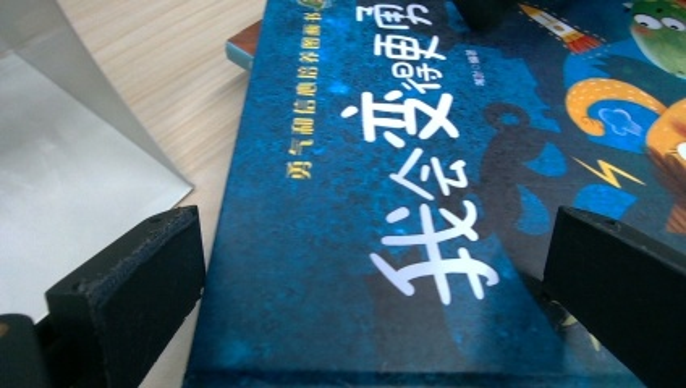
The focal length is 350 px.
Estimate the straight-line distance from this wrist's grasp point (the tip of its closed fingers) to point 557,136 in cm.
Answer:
6.7

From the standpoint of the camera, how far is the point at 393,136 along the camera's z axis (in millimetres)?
109

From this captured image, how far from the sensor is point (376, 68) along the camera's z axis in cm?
13.3

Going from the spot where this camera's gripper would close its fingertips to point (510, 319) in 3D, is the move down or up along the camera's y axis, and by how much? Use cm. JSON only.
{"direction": "down", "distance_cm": 2.1}

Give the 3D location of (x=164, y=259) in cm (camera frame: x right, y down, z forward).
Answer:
(-3.5, 1.3, 6.9)

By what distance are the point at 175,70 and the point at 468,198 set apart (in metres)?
0.171

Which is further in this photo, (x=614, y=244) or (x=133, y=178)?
(x=133, y=178)

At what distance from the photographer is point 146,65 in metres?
0.191

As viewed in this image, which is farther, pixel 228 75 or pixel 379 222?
pixel 228 75

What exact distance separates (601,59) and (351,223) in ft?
0.457

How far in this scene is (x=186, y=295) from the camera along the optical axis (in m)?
0.078

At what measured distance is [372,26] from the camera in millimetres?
153

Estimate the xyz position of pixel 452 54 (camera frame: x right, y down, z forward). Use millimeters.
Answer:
(45, -57, 143)

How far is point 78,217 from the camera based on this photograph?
0.141 m

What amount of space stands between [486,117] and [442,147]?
0.080ft

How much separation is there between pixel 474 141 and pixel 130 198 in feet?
0.452

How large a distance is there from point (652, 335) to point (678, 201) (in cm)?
6.3

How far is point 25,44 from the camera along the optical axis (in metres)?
0.156

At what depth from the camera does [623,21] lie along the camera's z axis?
0.169m

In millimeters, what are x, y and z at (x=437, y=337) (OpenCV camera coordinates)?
(21, 32, 77)

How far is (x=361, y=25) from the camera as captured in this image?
0.501 ft

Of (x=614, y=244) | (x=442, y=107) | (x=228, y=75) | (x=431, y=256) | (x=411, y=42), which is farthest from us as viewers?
(x=228, y=75)

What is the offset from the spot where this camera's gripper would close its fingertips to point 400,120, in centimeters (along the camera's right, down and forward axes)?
(0.9, -3.1, 0.1)

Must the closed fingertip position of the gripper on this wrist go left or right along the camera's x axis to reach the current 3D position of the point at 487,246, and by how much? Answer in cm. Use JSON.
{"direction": "right", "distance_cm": 2.8}

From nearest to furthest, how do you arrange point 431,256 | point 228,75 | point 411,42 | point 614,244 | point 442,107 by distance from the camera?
point 614,244, point 431,256, point 442,107, point 411,42, point 228,75

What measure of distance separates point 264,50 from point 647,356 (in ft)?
0.462

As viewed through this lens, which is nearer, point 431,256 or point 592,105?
point 431,256
